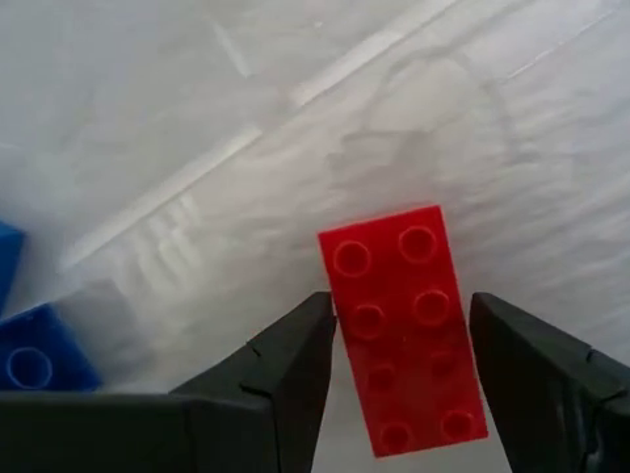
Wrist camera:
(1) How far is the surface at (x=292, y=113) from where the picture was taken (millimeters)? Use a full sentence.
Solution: The distance from the camera to the surface at (x=292, y=113) is 121 millimeters.
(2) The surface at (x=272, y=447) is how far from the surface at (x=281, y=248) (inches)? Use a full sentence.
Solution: distance from the surface at (x=281, y=248) to the surface at (x=272, y=447) is roughly 3 inches
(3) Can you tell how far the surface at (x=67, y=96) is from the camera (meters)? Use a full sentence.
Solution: The z-distance from the camera to the surface at (x=67, y=96) is 0.13 meters.
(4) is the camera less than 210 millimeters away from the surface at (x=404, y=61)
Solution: Yes.
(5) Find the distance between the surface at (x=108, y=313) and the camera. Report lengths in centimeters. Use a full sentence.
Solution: The camera sees the surface at (x=108, y=313) at a depth of 14 centimeters.
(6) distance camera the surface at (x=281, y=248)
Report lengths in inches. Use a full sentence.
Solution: From the viewpoint of this photo, the surface at (x=281, y=248) is 5 inches away.
